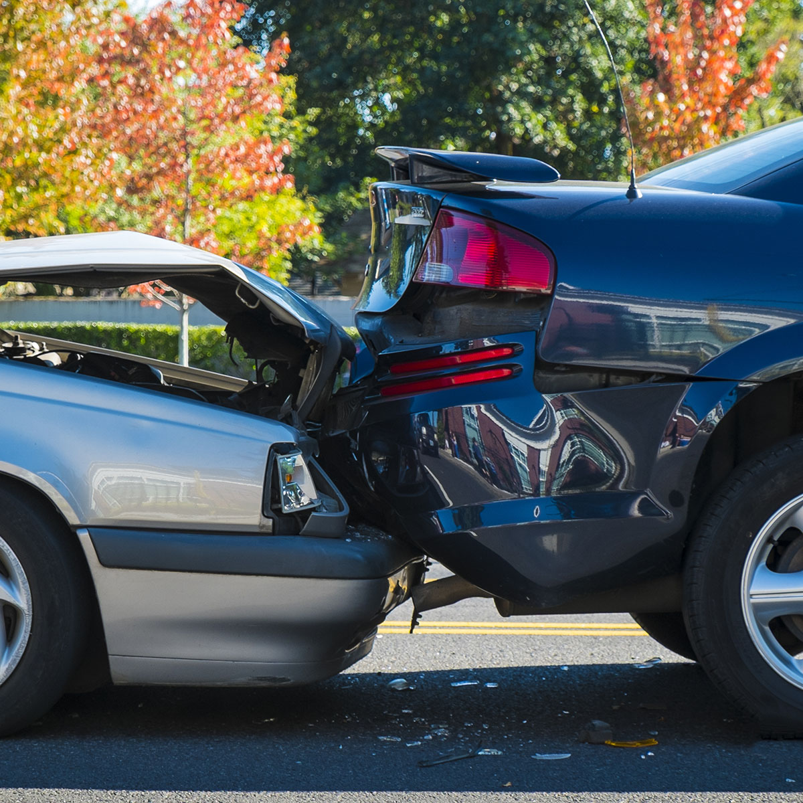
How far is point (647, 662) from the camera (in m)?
8.133
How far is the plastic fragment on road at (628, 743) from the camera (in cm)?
616.0
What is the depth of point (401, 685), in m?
7.484
